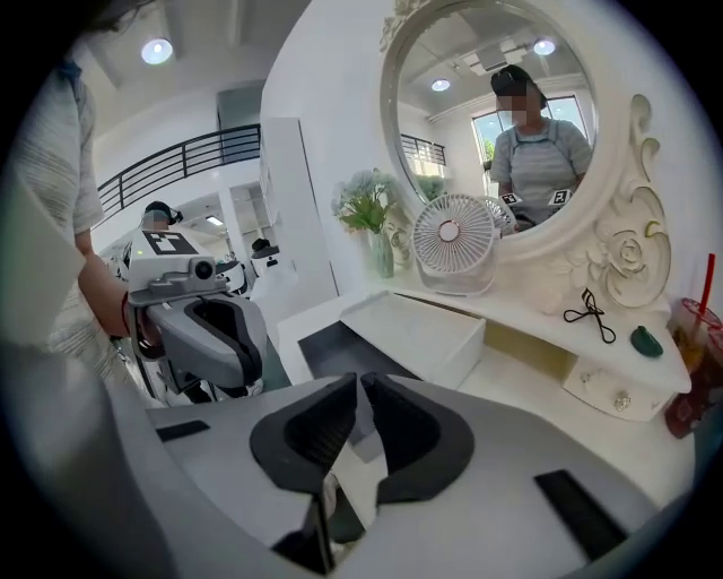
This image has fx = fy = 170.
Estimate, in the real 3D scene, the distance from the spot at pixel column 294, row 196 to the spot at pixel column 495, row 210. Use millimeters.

distance from the spot at pixel column 294, row 196 to the spot at pixel column 495, row 210 is roughly 1136 mm

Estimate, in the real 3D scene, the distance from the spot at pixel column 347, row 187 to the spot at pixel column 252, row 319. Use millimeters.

distance from the spot at pixel column 347, row 187 to the spot at pixel column 252, row 319 is roughly 352 mm

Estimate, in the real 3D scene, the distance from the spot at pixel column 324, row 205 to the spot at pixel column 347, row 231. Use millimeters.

distance from the spot at pixel column 324, row 205 to the spot at pixel column 347, row 231 is roughly 541 mm

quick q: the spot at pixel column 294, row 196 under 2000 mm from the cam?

Yes.

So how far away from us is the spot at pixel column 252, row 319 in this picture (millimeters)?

The z-distance from the camera to the spot at pixel column 252, row 319 is 125 mm.

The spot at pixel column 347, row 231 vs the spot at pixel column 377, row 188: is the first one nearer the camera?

No.

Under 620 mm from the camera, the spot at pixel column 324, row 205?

No.

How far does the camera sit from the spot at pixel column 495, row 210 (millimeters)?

Looking through the camera, the spot at pixel column 495, row 210 is about 309 mm away.

